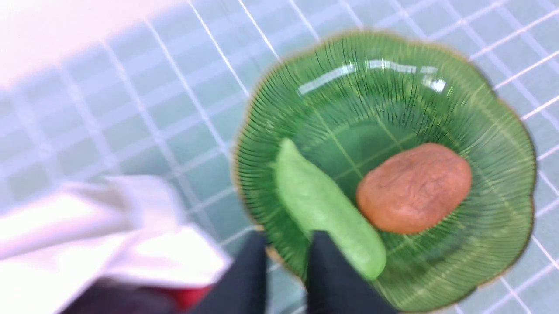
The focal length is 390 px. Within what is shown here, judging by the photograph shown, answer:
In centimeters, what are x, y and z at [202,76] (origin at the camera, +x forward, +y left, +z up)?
(39.3, 7.9, 8.5)

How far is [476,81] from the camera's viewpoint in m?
0.358

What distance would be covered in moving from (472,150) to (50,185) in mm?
375

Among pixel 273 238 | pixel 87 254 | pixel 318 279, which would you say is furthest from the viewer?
pixel 273 238

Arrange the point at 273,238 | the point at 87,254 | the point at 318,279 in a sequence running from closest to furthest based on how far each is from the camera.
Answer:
the point at 318,279 → the point at 87,254 → the point at 273,238

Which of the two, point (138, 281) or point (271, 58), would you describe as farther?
point (271, 58)

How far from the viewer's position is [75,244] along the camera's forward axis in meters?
0.203

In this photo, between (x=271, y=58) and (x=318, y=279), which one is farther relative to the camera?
(x=271, y=58)

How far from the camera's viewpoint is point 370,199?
1.039 feet

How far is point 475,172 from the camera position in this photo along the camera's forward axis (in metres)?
0.354

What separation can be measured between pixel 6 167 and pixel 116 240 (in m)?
0.214

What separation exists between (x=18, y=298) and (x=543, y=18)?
53.0 centimetres

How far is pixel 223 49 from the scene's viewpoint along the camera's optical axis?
1.333 feet

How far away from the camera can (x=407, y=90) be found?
389 mm

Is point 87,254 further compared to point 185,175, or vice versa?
point 185,175

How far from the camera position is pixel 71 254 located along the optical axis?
200 mm

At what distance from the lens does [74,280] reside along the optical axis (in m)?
0.196

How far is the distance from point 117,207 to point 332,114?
0.220 meters

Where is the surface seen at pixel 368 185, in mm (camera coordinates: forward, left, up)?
(321, -71, -19)

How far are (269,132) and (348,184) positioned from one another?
85 millimetres

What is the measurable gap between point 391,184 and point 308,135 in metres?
0.096

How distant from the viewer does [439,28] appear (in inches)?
16.73

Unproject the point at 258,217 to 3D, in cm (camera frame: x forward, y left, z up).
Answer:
(30.9, 1.8, -4.4)
